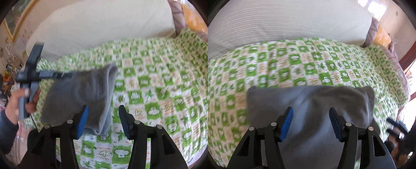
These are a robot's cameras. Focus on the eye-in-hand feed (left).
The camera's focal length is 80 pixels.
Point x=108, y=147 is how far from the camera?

14.3 centimetres

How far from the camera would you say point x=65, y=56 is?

52.2 centimetres

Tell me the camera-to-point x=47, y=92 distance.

38.2 centimetres

